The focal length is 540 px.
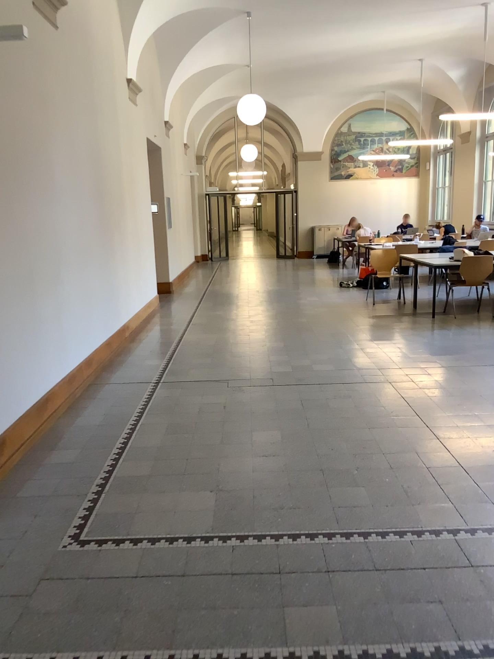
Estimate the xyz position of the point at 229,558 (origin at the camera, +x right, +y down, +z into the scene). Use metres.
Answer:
(-0.07, 1.02, 2.36)

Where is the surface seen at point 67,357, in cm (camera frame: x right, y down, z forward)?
(-146, 29, 444)

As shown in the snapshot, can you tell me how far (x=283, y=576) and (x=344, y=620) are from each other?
329mm

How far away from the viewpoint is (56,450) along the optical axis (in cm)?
351

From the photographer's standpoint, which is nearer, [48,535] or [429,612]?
[429,612]

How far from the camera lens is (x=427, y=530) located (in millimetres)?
2520

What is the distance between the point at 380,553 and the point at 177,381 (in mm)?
2852

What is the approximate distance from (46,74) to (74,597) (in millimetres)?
3718

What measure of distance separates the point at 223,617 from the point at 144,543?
61 cm

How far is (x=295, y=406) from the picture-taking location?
416 centimetres

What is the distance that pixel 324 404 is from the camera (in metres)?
4.20

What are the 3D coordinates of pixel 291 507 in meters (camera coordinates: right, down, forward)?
(0.23, 0.94, 2.76)

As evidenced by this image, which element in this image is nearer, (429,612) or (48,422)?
(429,612)

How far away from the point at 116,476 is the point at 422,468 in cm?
176

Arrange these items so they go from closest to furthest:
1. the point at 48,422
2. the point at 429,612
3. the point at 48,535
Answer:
the point at 429,612 < the point at 48,535 < the point at 48,422

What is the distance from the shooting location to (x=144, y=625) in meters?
1.99

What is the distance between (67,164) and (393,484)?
143 inches

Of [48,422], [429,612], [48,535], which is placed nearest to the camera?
[429,612]

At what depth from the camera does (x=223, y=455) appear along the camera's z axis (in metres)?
3.37

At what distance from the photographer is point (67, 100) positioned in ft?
15.5

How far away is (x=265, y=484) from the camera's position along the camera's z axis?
3.00m

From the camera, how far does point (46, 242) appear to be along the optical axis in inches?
159
